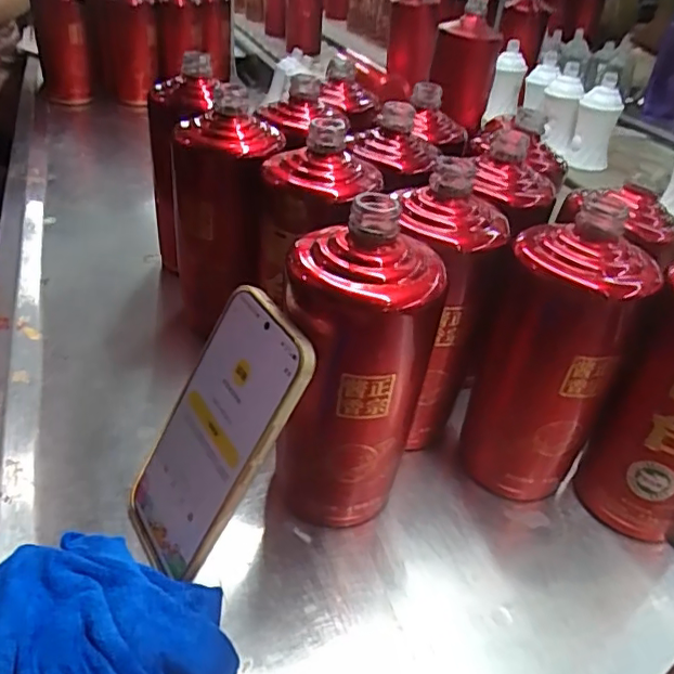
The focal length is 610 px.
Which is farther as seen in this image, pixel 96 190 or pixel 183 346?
pixel 96 190

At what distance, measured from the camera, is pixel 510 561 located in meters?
0.374

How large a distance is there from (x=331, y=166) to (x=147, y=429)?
222mm

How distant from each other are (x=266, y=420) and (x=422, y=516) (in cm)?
15.1

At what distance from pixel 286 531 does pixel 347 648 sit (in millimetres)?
79

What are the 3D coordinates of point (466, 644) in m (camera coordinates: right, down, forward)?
(0.069, 0.165, 0.328)

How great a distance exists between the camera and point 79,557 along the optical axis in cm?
31.1

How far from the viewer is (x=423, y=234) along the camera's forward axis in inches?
13.30

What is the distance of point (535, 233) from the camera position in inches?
13.80

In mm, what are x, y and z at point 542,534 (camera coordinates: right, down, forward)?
(132, 127, 393)

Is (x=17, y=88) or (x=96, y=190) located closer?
(x=96, y=190)

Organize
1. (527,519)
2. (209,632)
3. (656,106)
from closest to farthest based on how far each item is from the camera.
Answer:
1. (209,632)
2. (527,519)
3. (656,106)

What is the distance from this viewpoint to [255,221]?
0.433 m

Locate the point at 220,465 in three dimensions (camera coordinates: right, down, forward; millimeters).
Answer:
(-61, 67, 319)

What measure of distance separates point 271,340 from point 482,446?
0.181 meters

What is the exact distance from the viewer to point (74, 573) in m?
0.304

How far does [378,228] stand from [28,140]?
2.195ft

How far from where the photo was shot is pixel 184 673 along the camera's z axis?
27.5 cm

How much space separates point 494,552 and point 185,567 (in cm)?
18.5

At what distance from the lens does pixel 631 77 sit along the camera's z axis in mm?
1076

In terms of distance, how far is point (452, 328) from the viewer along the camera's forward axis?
1.238ft

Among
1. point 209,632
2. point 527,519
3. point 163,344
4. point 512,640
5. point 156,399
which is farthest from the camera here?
point 163,344

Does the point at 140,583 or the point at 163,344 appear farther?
the point at 163,344
